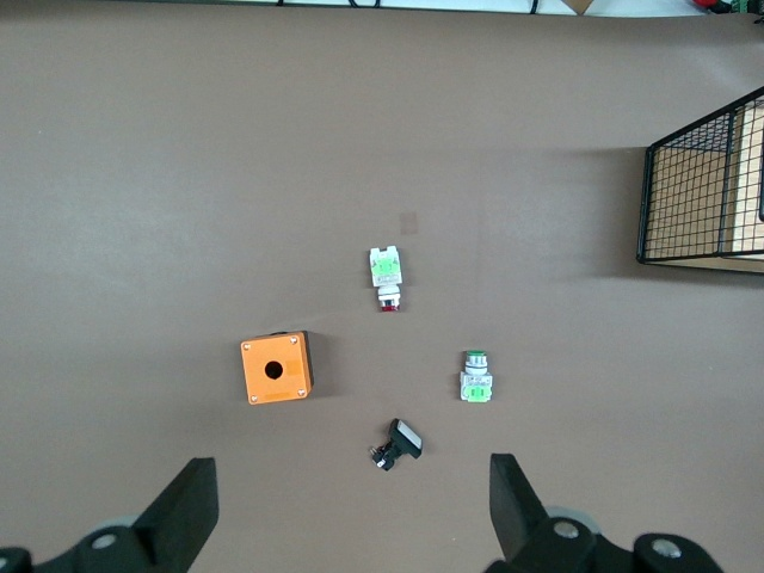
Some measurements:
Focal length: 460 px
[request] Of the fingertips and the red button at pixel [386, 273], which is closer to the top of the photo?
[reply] The red button at pixel [386, 273]
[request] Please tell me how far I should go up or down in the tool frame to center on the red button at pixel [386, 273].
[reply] Up 4.7 cm
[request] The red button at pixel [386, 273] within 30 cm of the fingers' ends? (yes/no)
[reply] No
